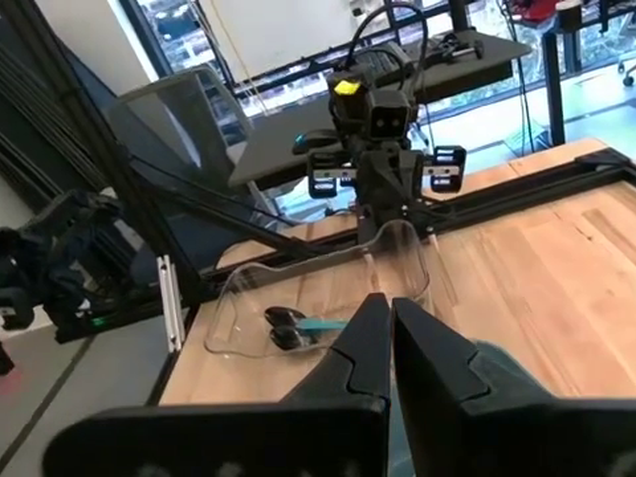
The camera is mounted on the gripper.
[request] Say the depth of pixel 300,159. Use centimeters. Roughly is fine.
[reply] 105cm
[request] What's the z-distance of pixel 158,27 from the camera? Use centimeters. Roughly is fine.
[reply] 320cm
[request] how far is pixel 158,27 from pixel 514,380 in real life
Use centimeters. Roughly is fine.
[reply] 369cm
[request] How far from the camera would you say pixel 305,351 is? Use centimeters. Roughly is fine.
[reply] 56cm
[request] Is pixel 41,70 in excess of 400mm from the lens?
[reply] yes
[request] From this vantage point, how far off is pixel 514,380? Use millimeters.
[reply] 62mm
